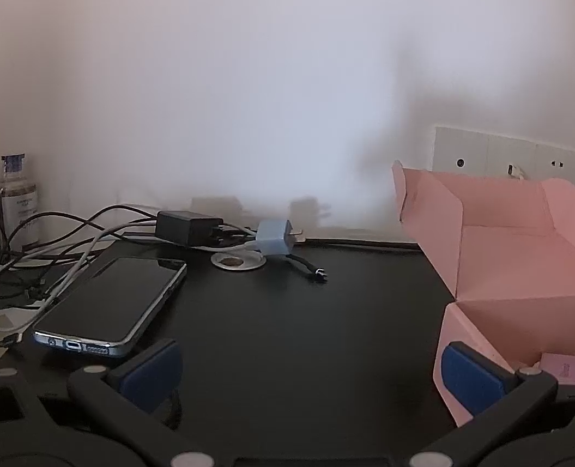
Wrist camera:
The spot at (336, 155) appears at a camera distance of 0.509 m.
By my estimate, the spot at (213, 89) is 0.482 m from the camera.
The real-world distance between the spot at (574, 180) and the spot at (345, 64) is approximately 0.392 m.
The estimated depth of the spot at (237, 152) from the camera is 0.505 m.
Looking through the camera, the spot at (286, 354) is about 0.270 m away.
In the real scene, the spot at (237, 152) and the spot at (286, 354) are separated by 0.305 m, point to point.
A string stretched from the spot at (471, 129) to the spot at (336, 155) would measure 0.189 m.
